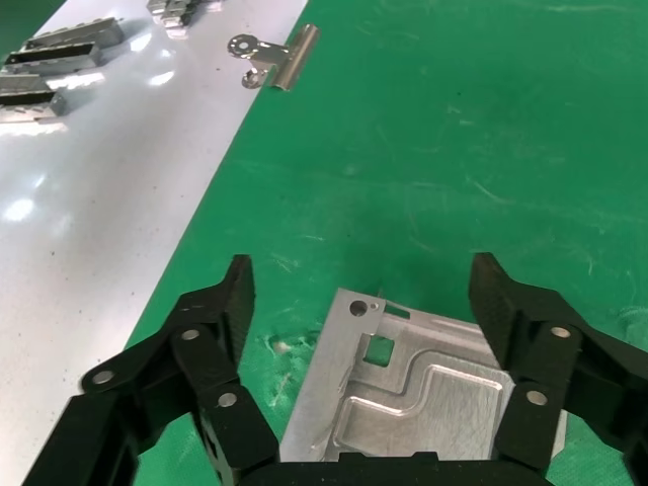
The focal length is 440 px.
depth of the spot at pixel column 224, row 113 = 52.7 cm
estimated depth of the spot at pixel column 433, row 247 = 24.5 cm
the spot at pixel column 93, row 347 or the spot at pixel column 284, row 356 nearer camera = the spot at pixel column 284, row 356
